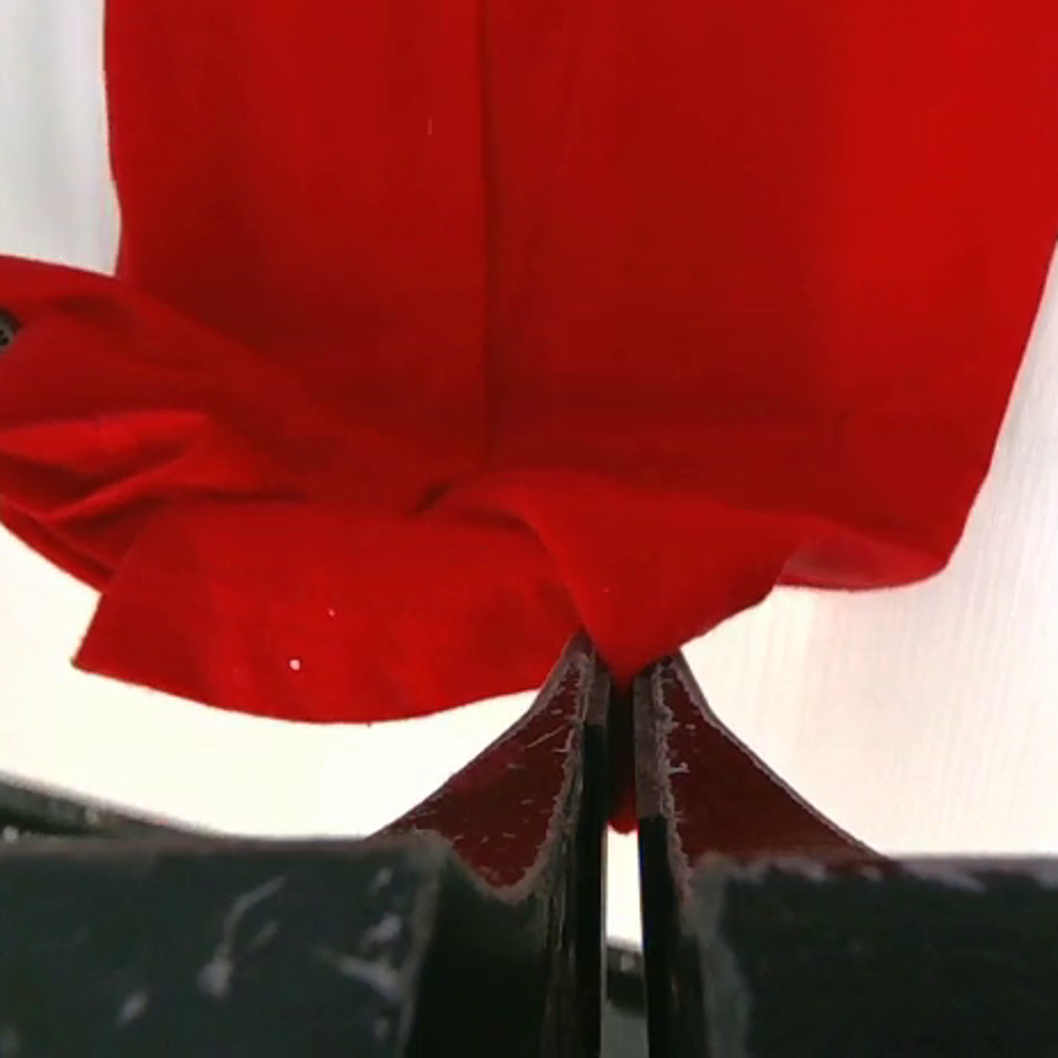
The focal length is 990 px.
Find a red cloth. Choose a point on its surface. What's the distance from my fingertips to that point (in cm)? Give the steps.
Where the fingertips would meet: at (628, 652), depth ≈ 14.9 cm
Red cloth: at (535, 355), depth ≈ 24.0 cm
Forward = object depth - fingertip depth = 24.0 - 14.9 = 9.1 cm
Right of the fingertips ≈ -2.5 cm
Down from the fingertips ≈ -5.9 cm
Distance = √(forward² + right² + down²) = √(9.1² + (-2.5)² + (-5.9)²) = 11.1 cm
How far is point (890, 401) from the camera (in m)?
0.22
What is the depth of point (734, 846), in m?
0.07
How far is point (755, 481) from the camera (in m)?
0.22
